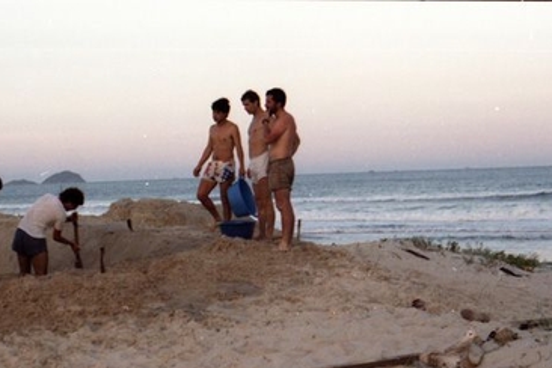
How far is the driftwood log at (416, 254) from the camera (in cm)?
1167.2
